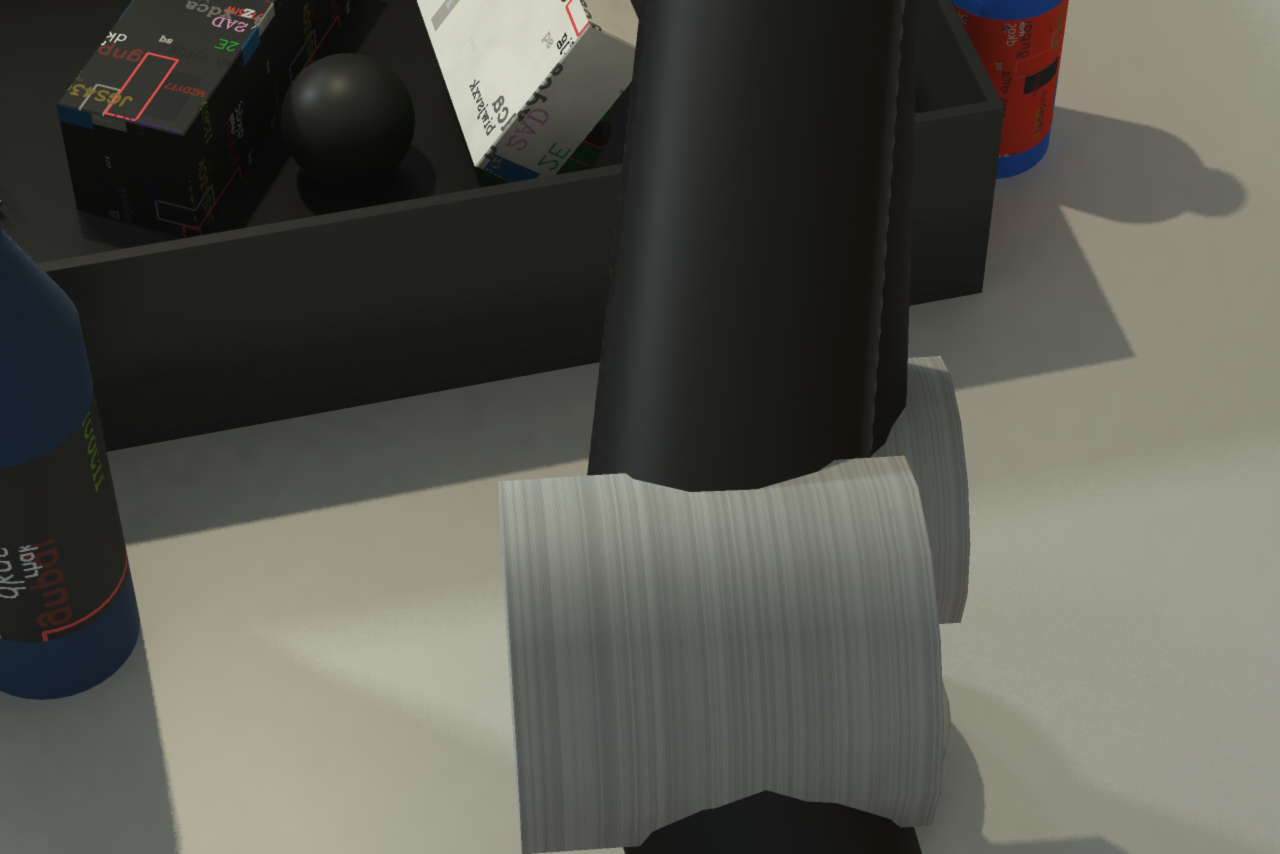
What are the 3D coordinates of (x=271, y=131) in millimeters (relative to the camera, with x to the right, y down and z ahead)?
(-189, -152, 1508)

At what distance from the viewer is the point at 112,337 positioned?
1.312 metres

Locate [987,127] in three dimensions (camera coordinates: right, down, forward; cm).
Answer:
(16.0, -13.8, 135.2)

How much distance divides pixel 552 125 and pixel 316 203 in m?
0.177

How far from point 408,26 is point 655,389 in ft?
2.597

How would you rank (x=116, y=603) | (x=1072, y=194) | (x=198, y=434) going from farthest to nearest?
(x=1072, y=194) → (x=198, y=434) → (x=116, y=603)

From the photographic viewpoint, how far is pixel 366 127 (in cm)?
143.4

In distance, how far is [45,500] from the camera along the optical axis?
1.178m

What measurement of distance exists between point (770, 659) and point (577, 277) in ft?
2.002

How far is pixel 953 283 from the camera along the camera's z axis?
4.671ft

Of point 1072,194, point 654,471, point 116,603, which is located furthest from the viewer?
point 1072,194

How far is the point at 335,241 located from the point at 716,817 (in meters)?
0.577

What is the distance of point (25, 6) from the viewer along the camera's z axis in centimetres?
157.6

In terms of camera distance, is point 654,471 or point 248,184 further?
point 248,184

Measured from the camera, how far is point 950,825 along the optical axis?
122.3 centimetres

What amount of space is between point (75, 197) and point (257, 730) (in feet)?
1.117

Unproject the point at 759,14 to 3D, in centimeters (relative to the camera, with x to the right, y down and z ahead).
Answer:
(3.5, -11.9, 84.9)

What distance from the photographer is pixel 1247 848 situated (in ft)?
3.987

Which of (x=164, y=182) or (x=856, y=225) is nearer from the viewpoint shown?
(x=856, y=225)

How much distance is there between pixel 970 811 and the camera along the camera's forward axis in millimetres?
1228

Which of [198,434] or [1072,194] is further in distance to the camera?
[1072,194]

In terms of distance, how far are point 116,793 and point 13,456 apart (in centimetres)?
16.6

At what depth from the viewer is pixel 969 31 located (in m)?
1.423
